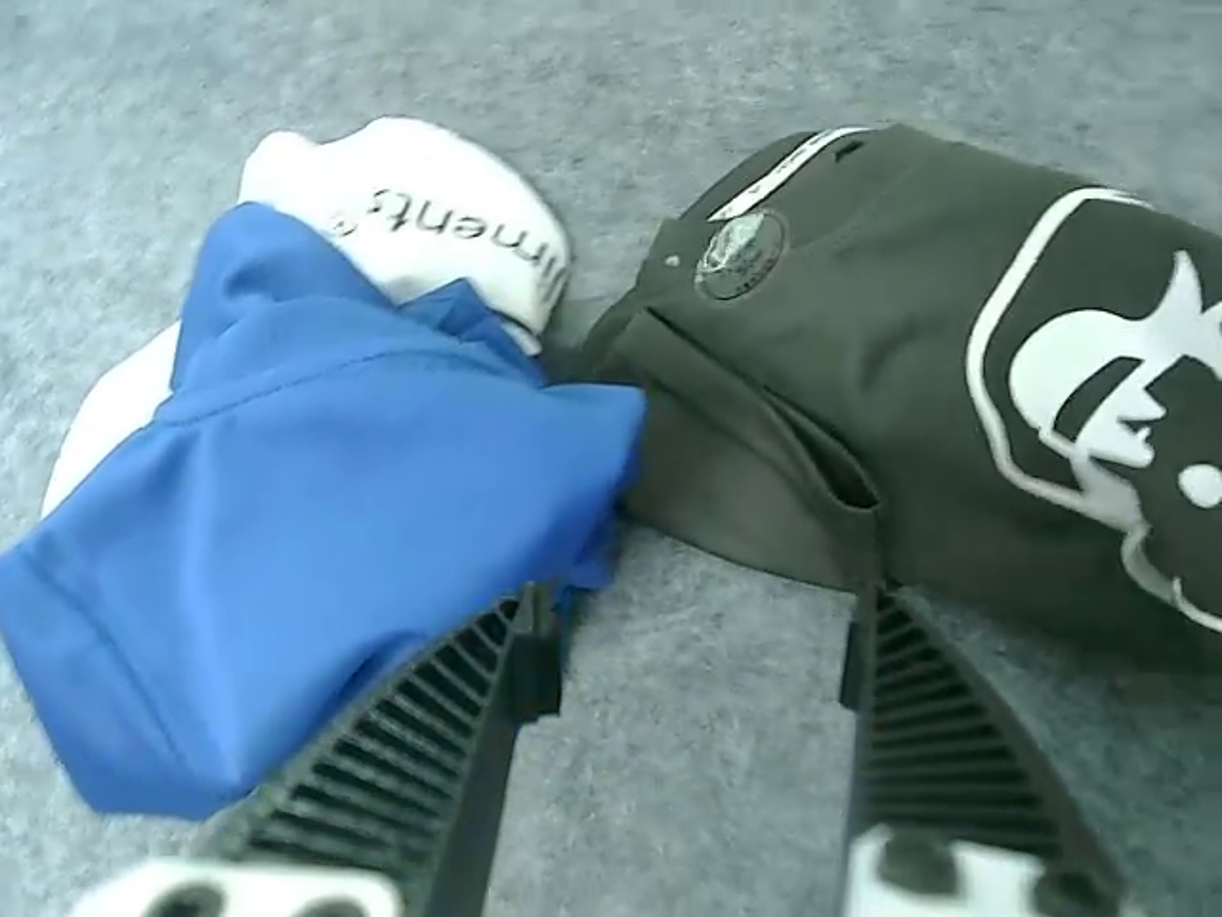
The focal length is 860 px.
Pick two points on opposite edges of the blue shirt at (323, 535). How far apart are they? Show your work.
Real span ≈ 18.1 cm
Edges: (146, 812), (477, 297)
Span in pixels = √((477 − 146)² + (812 − 297)²) = 612 px
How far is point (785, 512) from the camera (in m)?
0.268
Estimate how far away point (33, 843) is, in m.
0.308
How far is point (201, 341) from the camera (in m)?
0.234
